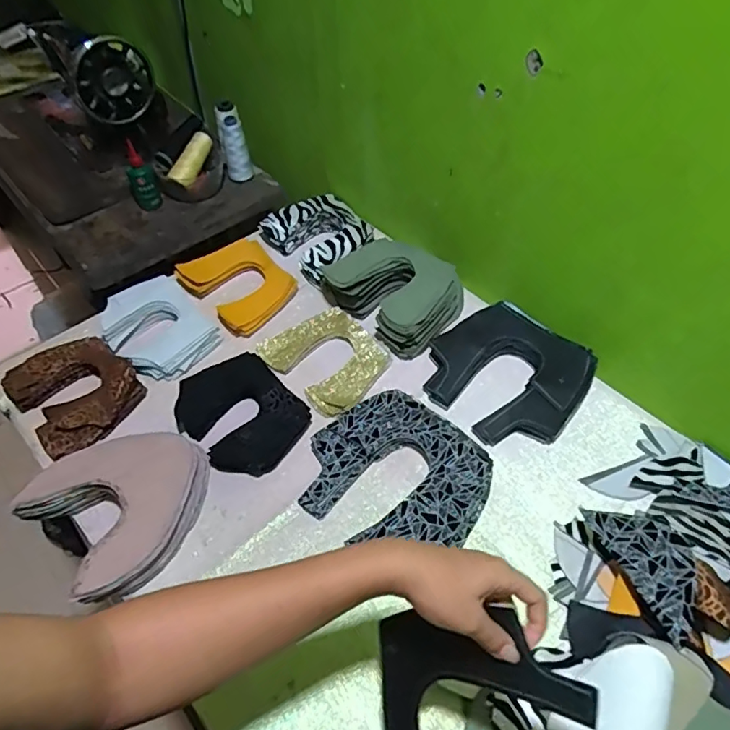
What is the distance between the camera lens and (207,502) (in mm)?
625

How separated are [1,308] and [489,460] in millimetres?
2026

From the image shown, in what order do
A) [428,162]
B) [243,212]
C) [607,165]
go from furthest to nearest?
[243,212], [428,162], [607,165]

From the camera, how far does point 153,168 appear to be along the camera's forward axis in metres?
0.971

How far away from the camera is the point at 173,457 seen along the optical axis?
1.986 ft

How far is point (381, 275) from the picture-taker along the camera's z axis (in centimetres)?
77.9

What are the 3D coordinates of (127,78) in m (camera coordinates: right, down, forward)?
(-0.431, -0.521, 0.988)

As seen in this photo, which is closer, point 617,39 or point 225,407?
point 617,39

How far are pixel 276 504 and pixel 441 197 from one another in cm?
47.1

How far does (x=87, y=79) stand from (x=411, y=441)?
849 mm

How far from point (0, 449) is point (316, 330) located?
51.15 inches

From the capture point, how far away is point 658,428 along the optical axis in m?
0.669

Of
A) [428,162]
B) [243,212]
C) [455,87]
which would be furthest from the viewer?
[243,212]

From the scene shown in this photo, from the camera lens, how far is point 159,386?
77.3 cm

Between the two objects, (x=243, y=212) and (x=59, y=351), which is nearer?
(x=59, y=351)

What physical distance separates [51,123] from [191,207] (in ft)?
1.569

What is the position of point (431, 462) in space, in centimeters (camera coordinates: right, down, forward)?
(7.7, 11.3, 62.5)

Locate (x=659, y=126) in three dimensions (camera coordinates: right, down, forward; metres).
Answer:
(0.307, -0.249, 0.568)

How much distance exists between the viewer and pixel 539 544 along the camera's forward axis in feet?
1.935

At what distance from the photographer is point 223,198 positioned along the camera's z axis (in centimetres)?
100.7

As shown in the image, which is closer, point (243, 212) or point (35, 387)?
point (35, 387)

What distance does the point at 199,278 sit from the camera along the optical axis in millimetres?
836

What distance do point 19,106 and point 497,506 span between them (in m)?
1.295
